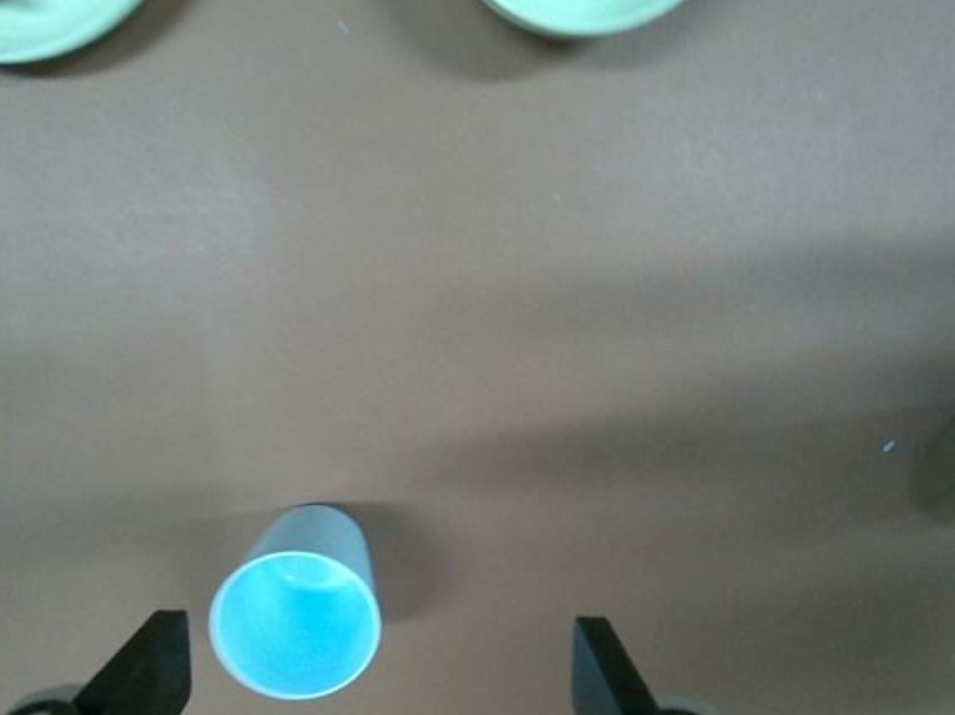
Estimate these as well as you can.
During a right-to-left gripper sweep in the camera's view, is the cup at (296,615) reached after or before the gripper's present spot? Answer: After
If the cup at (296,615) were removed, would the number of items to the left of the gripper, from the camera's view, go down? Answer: Yes
